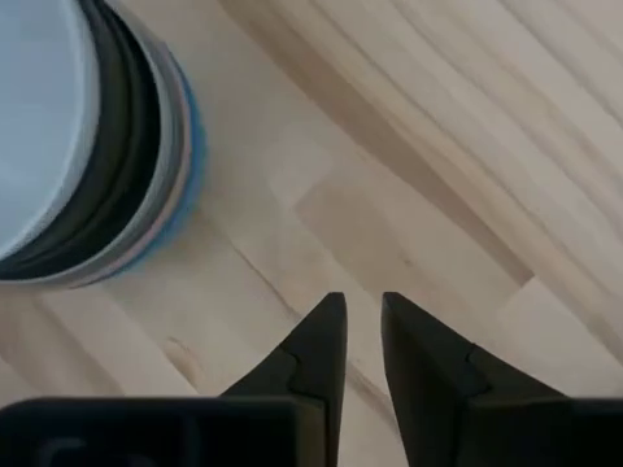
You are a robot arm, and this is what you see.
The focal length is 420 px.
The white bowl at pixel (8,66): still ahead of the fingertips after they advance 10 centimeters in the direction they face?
Nope
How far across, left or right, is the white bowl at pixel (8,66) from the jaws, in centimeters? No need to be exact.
14 centimeters left
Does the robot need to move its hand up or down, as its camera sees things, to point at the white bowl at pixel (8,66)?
Up
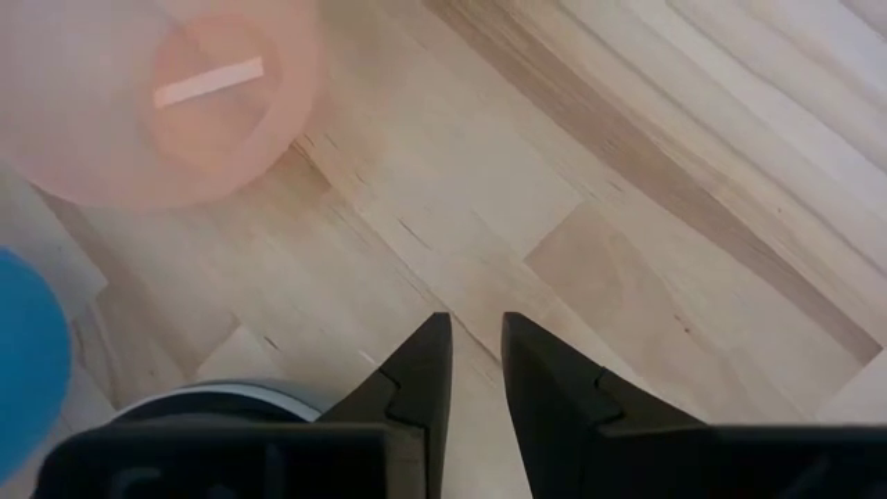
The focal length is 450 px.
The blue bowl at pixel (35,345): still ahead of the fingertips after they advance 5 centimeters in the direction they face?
Yep
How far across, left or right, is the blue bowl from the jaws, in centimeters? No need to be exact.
22 centimeters left
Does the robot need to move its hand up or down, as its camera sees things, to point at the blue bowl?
Down
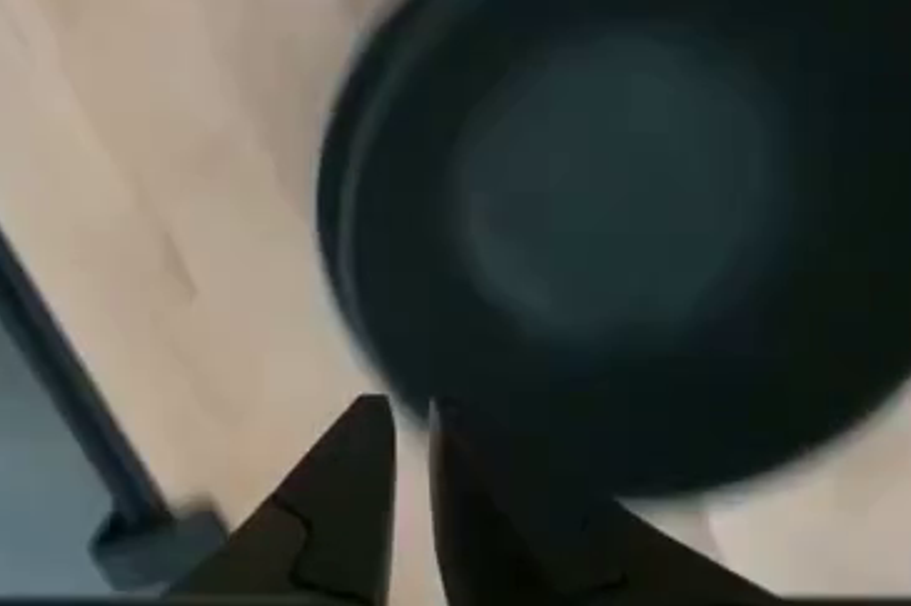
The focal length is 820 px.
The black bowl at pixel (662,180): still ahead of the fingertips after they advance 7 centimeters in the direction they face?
Yep
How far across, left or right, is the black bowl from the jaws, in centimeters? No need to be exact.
8 centimeters right
